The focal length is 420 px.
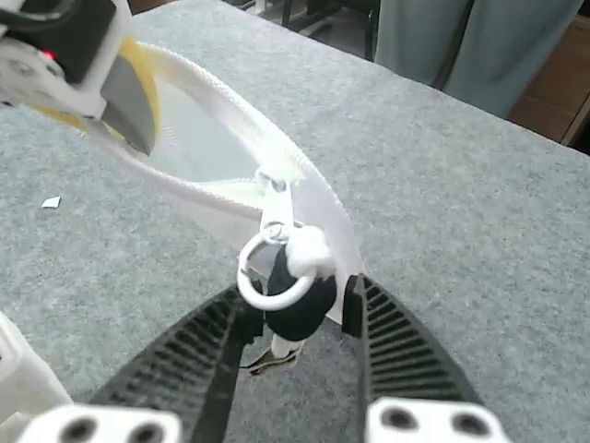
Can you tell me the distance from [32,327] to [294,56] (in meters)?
0.420

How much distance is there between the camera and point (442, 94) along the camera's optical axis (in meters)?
0.498

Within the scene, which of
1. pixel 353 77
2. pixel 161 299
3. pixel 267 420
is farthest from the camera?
pixel 353 77

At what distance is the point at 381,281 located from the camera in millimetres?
331

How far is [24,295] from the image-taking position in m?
0.317

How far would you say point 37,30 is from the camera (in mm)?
127

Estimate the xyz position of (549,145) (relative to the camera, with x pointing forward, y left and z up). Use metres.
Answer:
(0.442, -0.273, 0.074)

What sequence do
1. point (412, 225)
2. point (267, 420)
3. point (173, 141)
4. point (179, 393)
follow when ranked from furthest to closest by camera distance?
point (412, 225)
point (267, 420)
point (173, 141)
point (179, 393)

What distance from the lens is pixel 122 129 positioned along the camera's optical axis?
0.607ft

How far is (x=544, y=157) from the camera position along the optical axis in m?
0.430

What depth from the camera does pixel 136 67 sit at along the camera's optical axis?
6.86 inches

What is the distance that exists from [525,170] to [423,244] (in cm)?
15.2

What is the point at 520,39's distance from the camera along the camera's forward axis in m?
0.744

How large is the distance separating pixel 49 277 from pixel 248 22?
444 mm

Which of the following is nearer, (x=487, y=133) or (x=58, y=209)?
(x=58, y=209)

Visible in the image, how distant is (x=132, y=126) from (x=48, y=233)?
22.3 centimetres

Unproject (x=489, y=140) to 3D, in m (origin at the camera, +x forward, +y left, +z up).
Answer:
(0.444, -0.210, 0.079)

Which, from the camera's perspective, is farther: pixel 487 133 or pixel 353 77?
pixel 353 77

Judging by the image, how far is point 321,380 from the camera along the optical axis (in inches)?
11.08

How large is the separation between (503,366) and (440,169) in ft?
0.640

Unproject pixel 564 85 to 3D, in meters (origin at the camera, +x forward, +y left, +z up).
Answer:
(0.937, -0.613, 0.290)

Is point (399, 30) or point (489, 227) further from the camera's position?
point (399, 30)

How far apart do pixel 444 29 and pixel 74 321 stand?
78.7 centimetres
